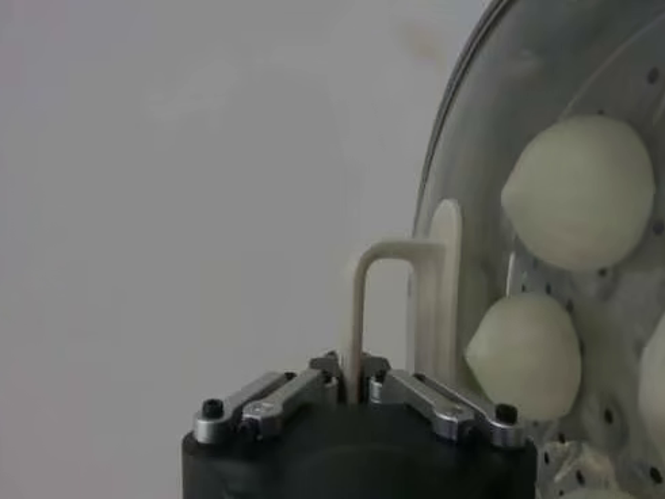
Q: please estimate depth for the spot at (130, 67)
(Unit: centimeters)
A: 55.7 centimeters
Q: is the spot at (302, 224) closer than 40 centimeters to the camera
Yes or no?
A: no
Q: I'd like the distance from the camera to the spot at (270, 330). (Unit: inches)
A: 20.2 inches
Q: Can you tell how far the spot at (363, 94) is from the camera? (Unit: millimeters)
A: 575 millimeters
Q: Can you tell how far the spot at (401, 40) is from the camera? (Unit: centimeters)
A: 59.5 centimeters
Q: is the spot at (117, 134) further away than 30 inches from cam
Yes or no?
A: no
